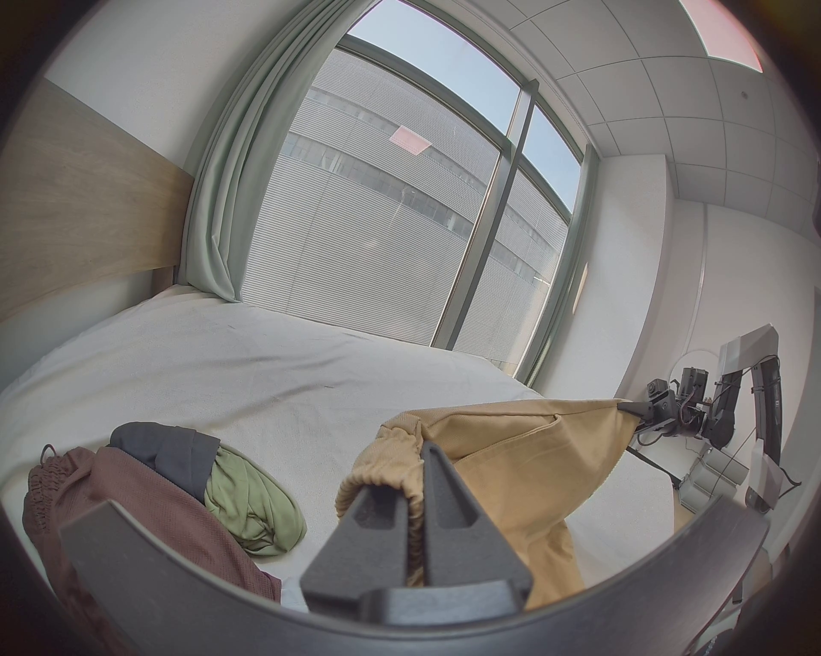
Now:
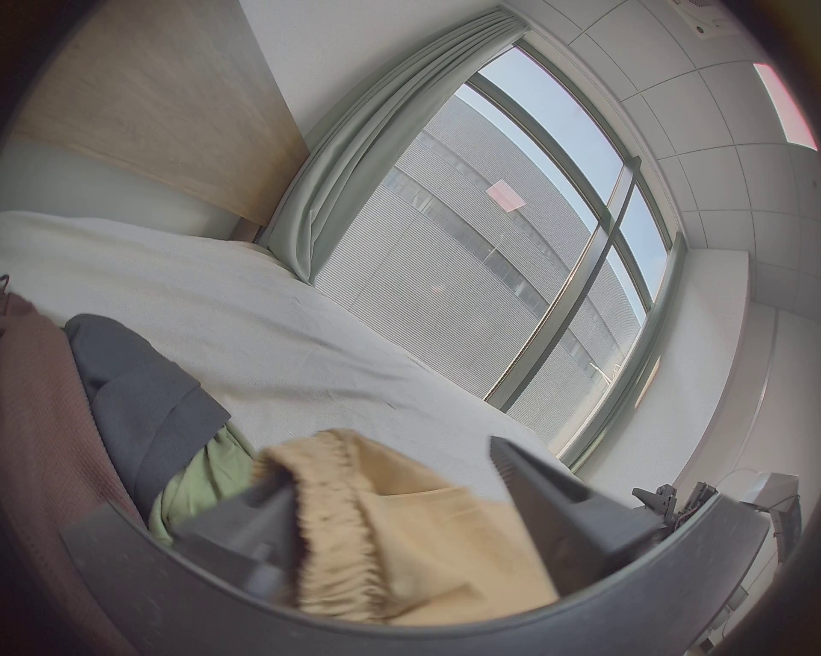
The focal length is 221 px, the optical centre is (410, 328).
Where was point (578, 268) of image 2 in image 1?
[489, 197]
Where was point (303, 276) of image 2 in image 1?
[228, 297]
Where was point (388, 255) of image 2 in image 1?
[300, 245]
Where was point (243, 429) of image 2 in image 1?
[230, 444]
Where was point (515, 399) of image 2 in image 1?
[457, 335]
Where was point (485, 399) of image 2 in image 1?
[432, 342]
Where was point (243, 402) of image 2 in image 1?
[223, 428]
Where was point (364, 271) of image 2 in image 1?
[283, 268]
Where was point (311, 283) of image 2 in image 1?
[237, 299]
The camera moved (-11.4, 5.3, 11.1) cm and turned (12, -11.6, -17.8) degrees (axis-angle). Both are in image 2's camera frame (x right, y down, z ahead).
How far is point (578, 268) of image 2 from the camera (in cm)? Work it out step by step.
Match in image 1: (489, 197)
Lens distortion: too large to triangulate
Depth by eye: about 127.9 cm
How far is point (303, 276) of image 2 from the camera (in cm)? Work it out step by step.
Match in image 1: (228, 297)
Lens distortion: too large to triangulate
Depth by eye: about 85.3 cm
